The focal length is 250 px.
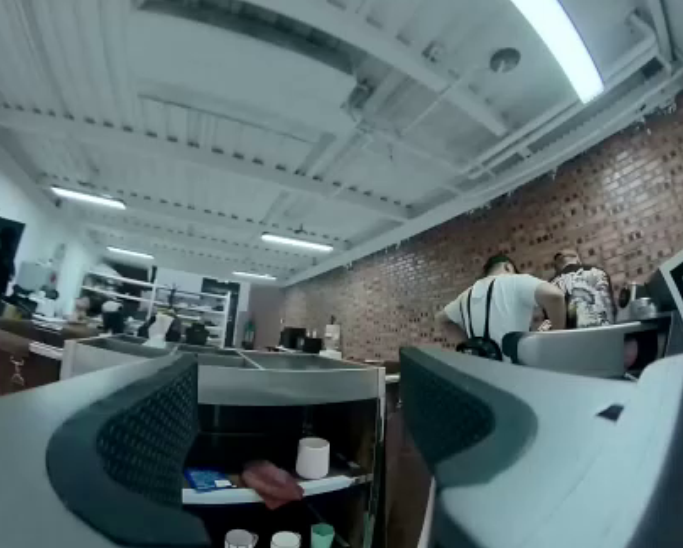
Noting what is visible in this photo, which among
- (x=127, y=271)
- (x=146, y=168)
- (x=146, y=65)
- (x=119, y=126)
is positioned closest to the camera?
(x=146, y=65)

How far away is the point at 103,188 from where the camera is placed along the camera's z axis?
9.581 feet

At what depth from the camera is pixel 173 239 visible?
4171mm

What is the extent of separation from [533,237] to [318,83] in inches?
94.05

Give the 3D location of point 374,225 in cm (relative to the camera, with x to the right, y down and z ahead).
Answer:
(59.4, -84.2, 446.8)

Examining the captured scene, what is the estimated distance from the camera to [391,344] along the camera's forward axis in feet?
12.111

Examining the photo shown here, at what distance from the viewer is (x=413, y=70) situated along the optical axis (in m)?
1.363

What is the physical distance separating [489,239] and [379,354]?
221.0 centimetres

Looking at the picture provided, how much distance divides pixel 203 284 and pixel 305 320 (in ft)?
7.954

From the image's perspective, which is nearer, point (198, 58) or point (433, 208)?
point (198, 58)

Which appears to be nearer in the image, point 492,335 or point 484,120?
point 492,335

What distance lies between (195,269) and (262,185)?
8.660ft

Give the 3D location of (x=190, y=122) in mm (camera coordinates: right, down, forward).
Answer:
(-1444, -1432, 1897)

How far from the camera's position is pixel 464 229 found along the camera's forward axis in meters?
3.033

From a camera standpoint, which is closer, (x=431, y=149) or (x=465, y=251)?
(x=431, y=149)

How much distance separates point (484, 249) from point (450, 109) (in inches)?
61.42

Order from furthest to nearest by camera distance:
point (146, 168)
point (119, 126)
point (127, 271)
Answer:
point (127, 271) > point (146, 168) > point (119, 126)

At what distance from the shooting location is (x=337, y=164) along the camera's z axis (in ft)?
9.028

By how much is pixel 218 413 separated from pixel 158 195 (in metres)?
3.855

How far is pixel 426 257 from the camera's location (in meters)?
3.463

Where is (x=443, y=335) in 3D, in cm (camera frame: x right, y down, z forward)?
(121.0, 74.7, 301.2)

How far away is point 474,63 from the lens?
1361 mm

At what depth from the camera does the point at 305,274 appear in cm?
578.1
